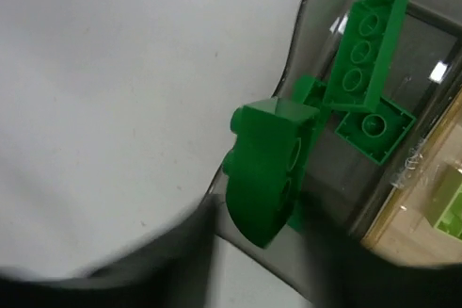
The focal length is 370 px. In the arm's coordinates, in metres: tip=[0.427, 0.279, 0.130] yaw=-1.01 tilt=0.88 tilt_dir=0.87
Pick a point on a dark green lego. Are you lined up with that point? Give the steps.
Dark green lego: pixel (370, 38)
Where the gripper would land if lowered vertically: (259, 199)
Gap right in the picture ≈ 0.035 m
Gap up in the picture ≈ 0.077 m
Picture right, in the arm's axes = (cos(yaw), sin(yaw)) = (cos(-1.01), sin(-1.01)) = (0.532, -0.847)
Picture up, in the arm's axes = (-sin(yaw), cos(yaw)) = (0.847, 0.532)
Move = gap right * picture right + gap up * picture up = 0.035 * (0.532, -0.847) + 0.077 * (0.847, 0.532) = (0.084, 0.011) m
Goal = tip + move = (0.427, 0.279) + (0.084, 0.011) = (0.511, 0.290) m
Length of the move = sqrt(0.084^2 + 0.011^2) = 0.085 m
Lined up (within 0.02 m)? 0.085 >= 0.02, so no
